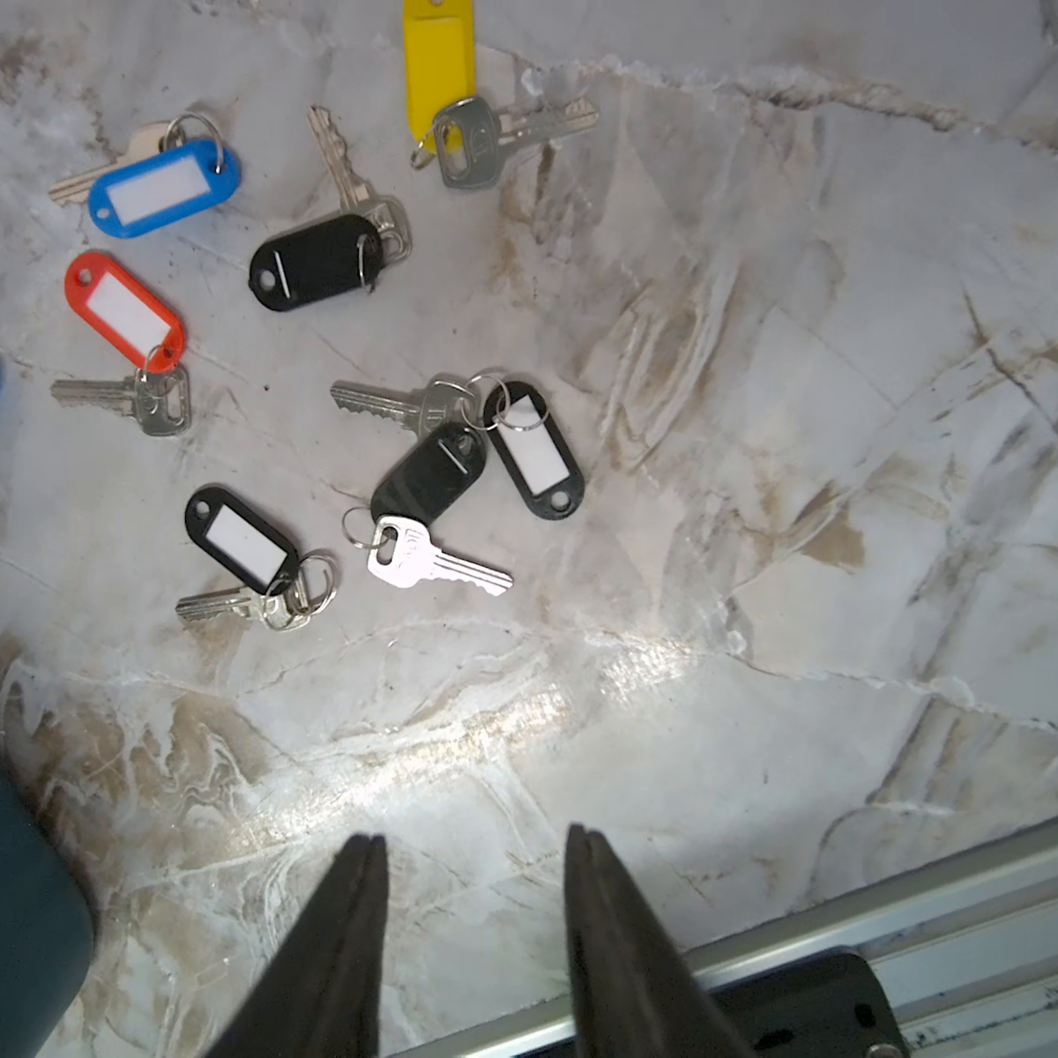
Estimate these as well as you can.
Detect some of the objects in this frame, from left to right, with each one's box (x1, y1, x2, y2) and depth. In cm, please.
- silver key: [48, 123, 169, 206]; 20.1 cm
- silver key: [50, 366, 191, 436]; 21.5 cm
- red key tag: [64, 251, 186, 374]; 20.8 cm
- blue key tag: [87, 139, 241, 239]; 19.2 cm
- silver key: [175, 586, 324, 632]; 22.4 cm
- black key tag: [184, 486, 301, 596]; 21.8 cm
- black key tag: [250, 213, 384, 311]; 19.7 cm
- silver key: [309, 107, 412, 265]; 19.9 cm
- silver key: [330, 376, 475, 438]; 20.9 cm
- silver key: [368, 516, 514, 596]; 21.7 cm
- black key tag: [369, 422, 488, 525]; 21.0 cm
- yellow key tag: [403, 0, 477, 155]; 18.8 cm
- silver key: [432, 96, 599, 190]; 19.3 cm
- black key tag: [482, 381, 585, 520]; 20.5 cm

